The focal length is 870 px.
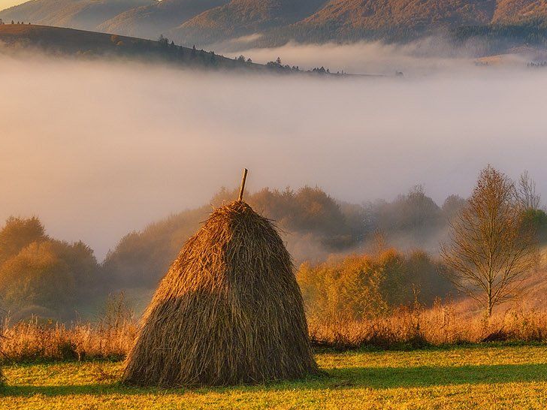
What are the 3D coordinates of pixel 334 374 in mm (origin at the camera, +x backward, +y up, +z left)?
(-19182, -3692, -1349)

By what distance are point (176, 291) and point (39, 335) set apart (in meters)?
6.90

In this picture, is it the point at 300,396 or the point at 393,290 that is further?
the point at 393,290

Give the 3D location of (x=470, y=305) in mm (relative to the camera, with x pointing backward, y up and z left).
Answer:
(-73235, -8408, -16632)

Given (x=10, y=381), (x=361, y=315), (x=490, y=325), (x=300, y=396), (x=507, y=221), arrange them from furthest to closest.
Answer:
(x=361, y=315) → (x=507, y=221) → (x=490, y=325) → (x=10, y=381) → (x=300, y=396)

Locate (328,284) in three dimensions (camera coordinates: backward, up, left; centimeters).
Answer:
(-7998, -730, -510)

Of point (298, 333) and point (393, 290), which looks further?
point (393, 290)

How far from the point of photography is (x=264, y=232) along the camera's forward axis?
18.2m

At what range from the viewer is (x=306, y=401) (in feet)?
49.8

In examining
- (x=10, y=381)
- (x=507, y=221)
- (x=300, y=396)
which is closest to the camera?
(x=300, y=396)

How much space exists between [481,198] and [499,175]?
8.38m

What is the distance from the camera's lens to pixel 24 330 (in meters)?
23.1

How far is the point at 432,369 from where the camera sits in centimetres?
2020

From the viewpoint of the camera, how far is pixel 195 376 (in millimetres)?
17169

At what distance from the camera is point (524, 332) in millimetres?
26294

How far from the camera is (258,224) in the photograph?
18.3 meters

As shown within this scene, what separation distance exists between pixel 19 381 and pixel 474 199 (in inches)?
1623

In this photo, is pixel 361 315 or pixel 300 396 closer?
pixel 300 396

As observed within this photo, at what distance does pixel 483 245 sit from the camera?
53.4 metres

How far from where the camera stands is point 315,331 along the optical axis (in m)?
25.6

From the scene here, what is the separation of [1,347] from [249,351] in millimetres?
7834

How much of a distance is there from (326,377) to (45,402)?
583 centimetres

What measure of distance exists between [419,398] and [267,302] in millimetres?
3773
